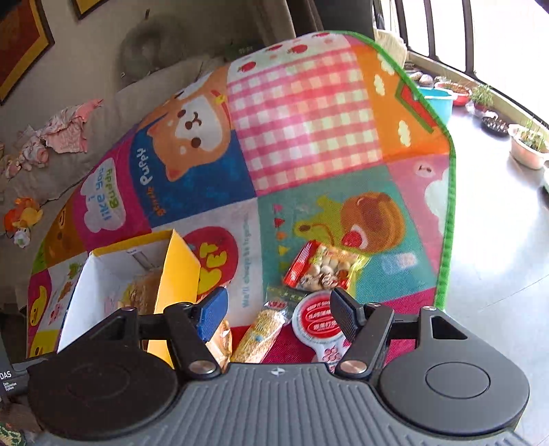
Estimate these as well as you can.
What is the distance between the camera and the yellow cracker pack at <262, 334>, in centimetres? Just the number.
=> 23.3
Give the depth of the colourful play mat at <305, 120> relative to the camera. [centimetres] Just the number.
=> 33.4
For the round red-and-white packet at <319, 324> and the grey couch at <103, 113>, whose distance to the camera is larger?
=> grey couch
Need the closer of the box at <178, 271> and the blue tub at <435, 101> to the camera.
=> box
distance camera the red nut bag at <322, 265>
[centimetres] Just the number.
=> 27.3
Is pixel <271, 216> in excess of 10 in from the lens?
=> yes
